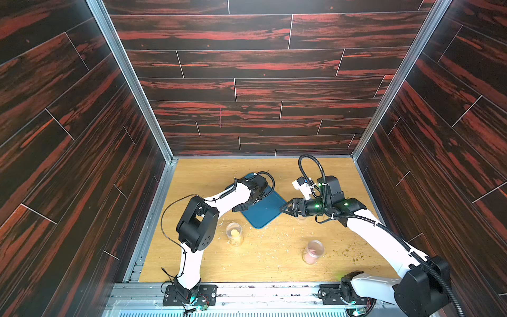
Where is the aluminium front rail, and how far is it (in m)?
(236, 299), 0.751 m
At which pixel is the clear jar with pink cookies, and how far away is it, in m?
(311, 255), 0.755 m
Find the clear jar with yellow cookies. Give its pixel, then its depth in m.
(234, 231), 0.864 m
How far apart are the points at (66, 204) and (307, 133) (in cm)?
106.5
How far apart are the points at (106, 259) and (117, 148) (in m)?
0.431
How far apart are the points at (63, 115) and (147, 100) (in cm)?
43.3
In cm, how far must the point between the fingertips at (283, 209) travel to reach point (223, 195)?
28.3
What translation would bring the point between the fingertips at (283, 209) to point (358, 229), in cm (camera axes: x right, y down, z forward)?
16.9, 1.5, -23.3
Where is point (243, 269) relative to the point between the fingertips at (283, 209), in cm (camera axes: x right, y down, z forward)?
-16.3, 26.4, 5.1
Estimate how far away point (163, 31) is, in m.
0.737
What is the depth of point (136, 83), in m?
0.880
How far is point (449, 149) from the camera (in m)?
0.657
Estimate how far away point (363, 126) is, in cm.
108.3
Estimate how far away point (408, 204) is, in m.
0.831
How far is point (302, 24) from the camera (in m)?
0.712
